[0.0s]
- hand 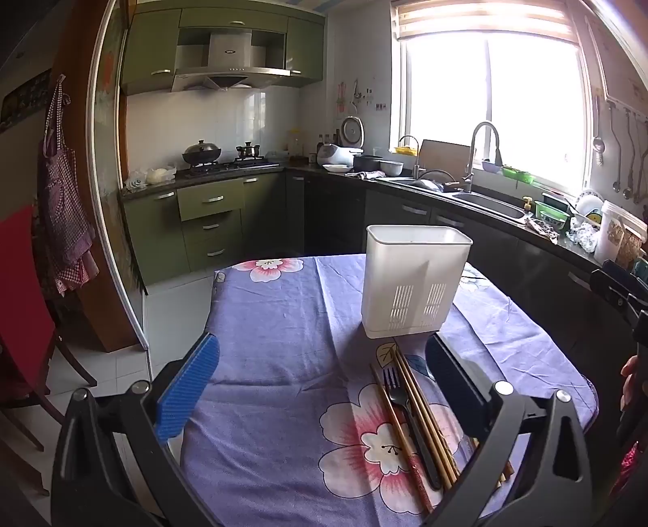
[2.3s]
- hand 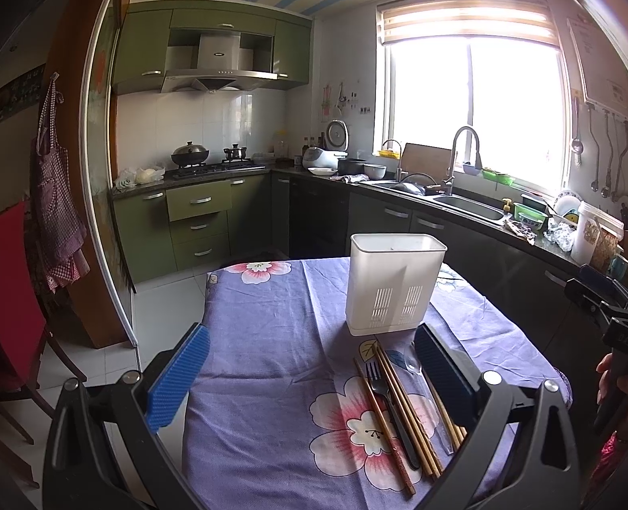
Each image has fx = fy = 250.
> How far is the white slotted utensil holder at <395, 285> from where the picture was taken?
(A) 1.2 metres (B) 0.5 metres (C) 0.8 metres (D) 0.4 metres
(D) 0.4 metres
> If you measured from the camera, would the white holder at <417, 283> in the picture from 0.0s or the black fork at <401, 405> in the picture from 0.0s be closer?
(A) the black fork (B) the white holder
(A) the black fork
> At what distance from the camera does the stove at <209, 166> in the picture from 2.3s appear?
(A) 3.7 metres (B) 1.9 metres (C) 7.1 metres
(B) 1.9 metres
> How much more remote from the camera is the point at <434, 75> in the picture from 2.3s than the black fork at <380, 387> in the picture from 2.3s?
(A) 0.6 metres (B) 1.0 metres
(B) 1.0 metres
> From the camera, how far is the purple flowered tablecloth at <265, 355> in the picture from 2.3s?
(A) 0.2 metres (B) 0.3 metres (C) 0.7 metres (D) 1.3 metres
(B) 0.3 metres
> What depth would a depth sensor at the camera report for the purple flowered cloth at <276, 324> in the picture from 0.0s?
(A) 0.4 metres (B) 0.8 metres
(A) 0.4 metres
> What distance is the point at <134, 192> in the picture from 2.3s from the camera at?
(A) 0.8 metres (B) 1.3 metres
(B) 1.3 metres
